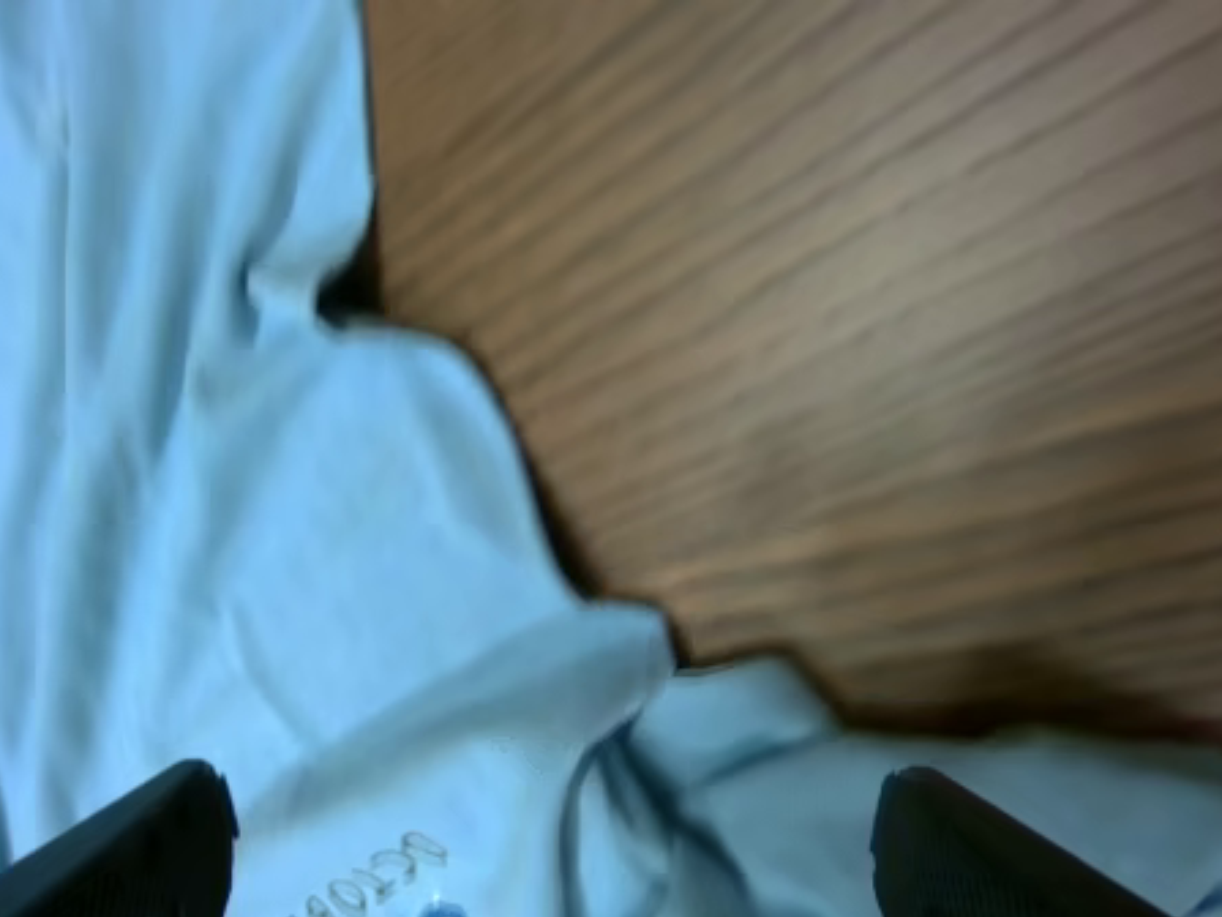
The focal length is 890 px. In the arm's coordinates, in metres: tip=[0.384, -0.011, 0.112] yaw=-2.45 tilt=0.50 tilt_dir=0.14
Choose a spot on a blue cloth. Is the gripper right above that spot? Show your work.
Blue cloth: at (113, 530)
Going straight down, the gripper lands at: (779, 556)
Error right in the image ≈ -0.228 m
Error up in the image ≈ -0.019 m (measured parallel to the ground, though from here the point appears above the landing spot)
Image right, in the arm's axes = (cos(yaw), sin(yaw)) = (cos(-2.45), sin(-2.45)) = (-0.770, -0.638)
Image up, in the arm's axes = (-sin(yaw), cos(yaw)) = (0.638, -0.770)
Move = error right · image right + error up · image up = -0.228 · (-0.770, -0.638) + (-0.019) · (0.638, -0.770) = (0.163, 0.160) m
Target = tip + move = (0.384, -0.011) + (0.163, 0.160) = (0.547, 0.149) m
Length of the move = √(0.163² + 0.160²) = 0.228 m
Lined up (within 0.02 m)? 0.228 ≥ 0.02, so no
